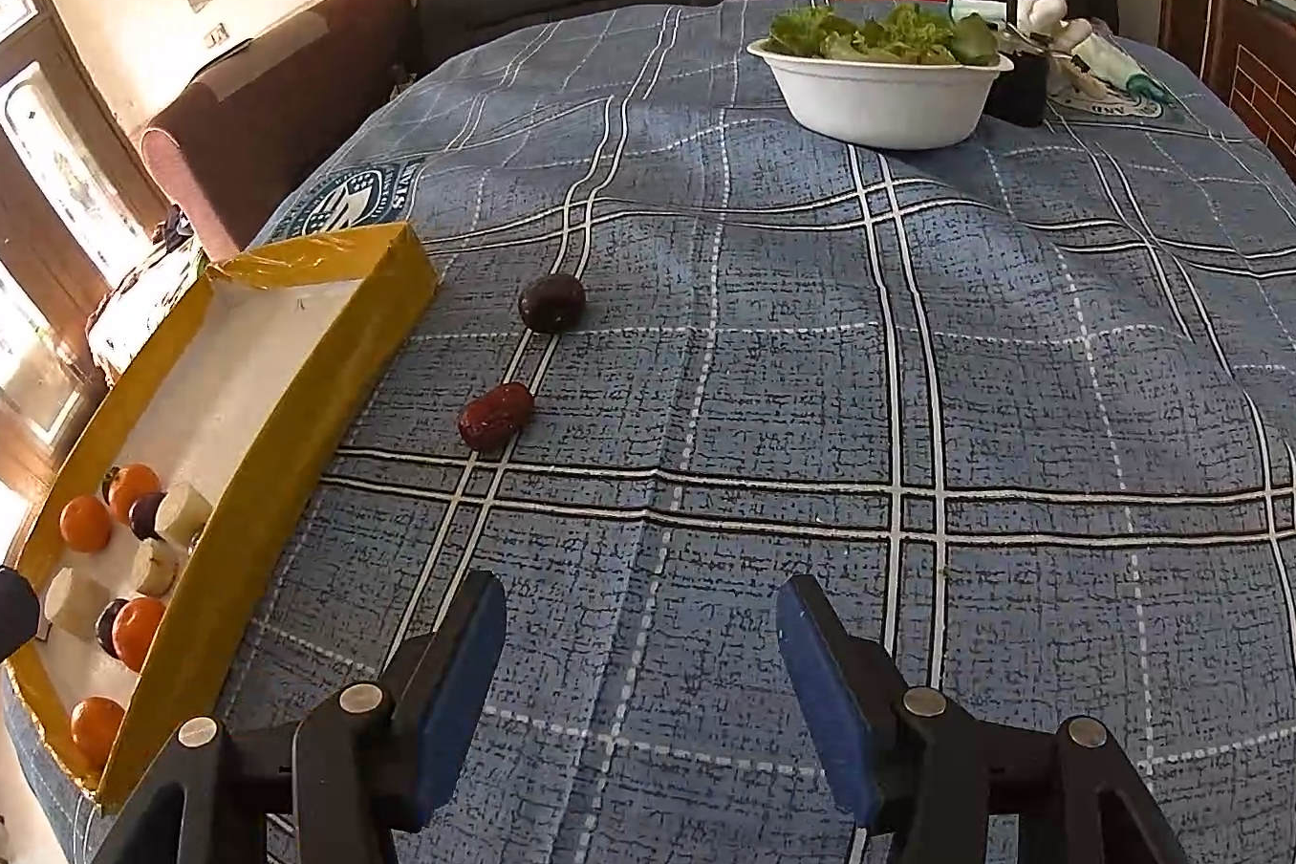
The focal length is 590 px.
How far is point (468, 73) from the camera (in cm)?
53.3
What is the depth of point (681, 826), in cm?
12.9
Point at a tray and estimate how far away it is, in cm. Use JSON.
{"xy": [251, 378], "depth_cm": 30.1}
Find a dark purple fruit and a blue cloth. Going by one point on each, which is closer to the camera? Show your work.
Dark purple fruit: at (553, 299), depth ≈ 24.2 cm
Blue cloth: at (1031, 390), depth ≈ 17.9 cm
Comparison: 17.9 < 24.2
Closer to the camera: blue cloth
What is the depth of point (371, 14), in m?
1.28
